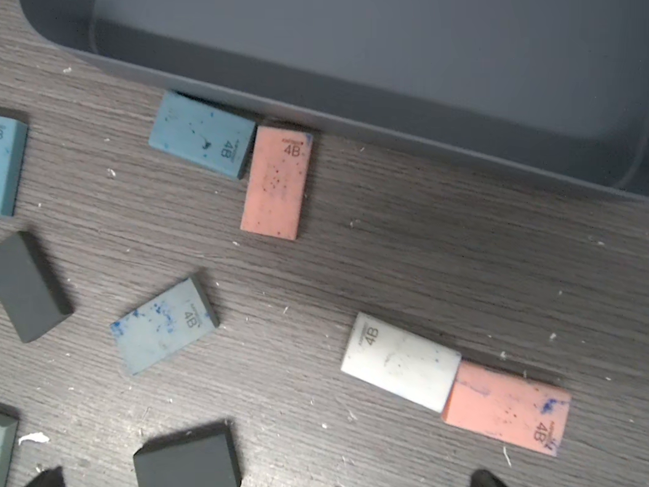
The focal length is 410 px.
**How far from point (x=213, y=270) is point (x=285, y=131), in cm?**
6.8 cm

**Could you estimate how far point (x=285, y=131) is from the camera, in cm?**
17.9 cm

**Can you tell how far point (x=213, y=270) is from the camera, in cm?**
18.9 cm

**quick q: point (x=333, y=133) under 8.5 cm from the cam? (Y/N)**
N

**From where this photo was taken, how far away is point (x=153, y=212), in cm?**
19.1 cm

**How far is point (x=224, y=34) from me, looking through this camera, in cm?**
19.1 cm

